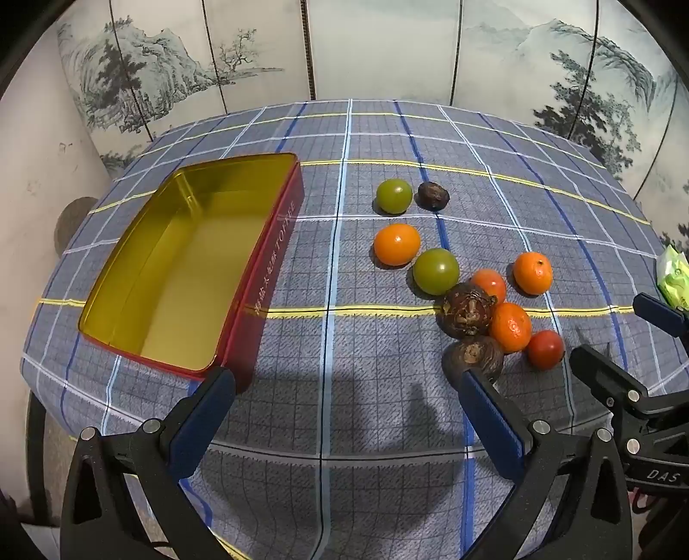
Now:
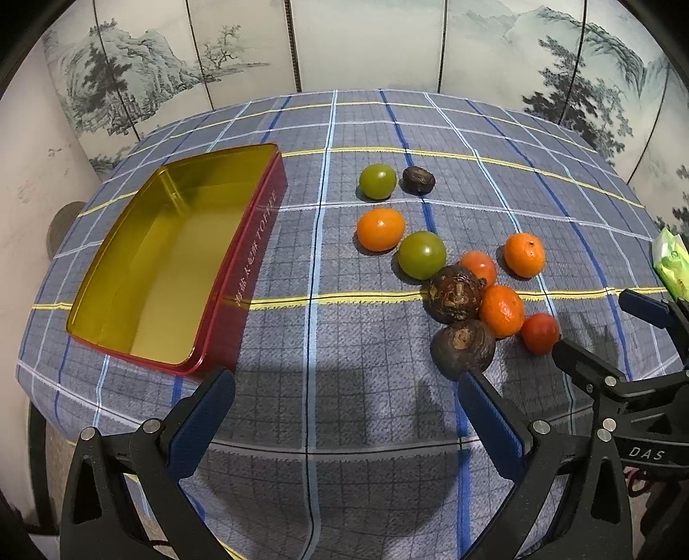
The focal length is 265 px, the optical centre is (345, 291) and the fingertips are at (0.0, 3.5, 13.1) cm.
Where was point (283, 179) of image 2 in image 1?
[301, 189]
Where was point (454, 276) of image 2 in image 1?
[467, 294]
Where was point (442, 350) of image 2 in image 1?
[453, 364]
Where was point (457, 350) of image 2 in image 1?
[467, 364]
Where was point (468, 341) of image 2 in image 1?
[478, 356]
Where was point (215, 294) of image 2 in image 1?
[236, 302]
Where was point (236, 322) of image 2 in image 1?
[254, 330]
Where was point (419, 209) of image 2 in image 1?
[434, 225]
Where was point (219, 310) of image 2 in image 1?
[240, 318]
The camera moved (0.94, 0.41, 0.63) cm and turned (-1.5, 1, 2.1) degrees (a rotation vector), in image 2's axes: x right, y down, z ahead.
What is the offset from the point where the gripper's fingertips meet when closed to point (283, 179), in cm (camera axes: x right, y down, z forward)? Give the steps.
Same point in image 1: (301, 189)
Lens distortion: small
Corrected for the turn = (301, 189) rotated by (1.5, -1, -2.1) degrees = (292, 182)
Shift in x = 292 - 283 = 9 px, too small to triangulate
Depth ~ 25.8 cm
Right of the camera ~ -6.5 cm
Down from the camera ~ -11.9 cm
Offset = (right, down, depth) - fingertips = (-6.5, -11.9, 25.8) - (0.0, 3.5, 13.1) = (-6.5, -15.4, 12.7) cm
Between the fingers? no
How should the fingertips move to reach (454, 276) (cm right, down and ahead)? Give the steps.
Same point in image 1: (467, 294)
Lens distortion: small
Corrected for the turn = (467, 294) rotated by (1.5, -1, -2.1) degrees = (461, 283)
Shift in x = 461 - 454 = 7 px, too small to triangulate
Depth ~ 16.2 cm
Right of the camera ~ 7.1 cm
Down from the camera ~ -1.0 cm
Offset = (right, down, depth) - fingertips = (7.1, -1.0, 16.2) - (0.0, 3.5, 13.1) = (7.1, -4.5, 3.1) cm
Between the fingers? no
